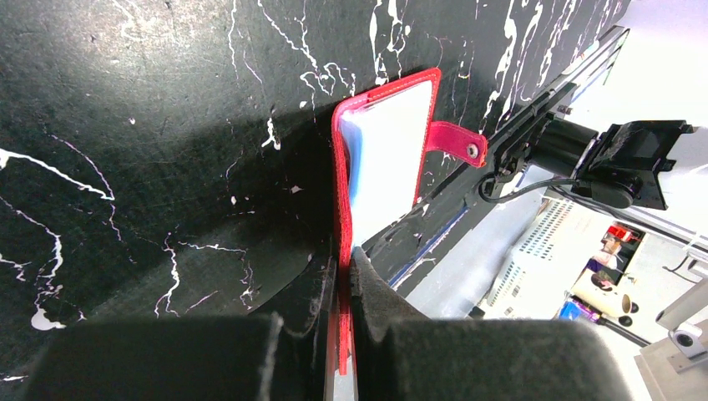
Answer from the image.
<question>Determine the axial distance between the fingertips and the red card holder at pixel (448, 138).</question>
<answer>9.6 centimetres</answer>
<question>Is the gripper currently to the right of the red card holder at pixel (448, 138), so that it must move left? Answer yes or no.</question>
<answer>No</answer>
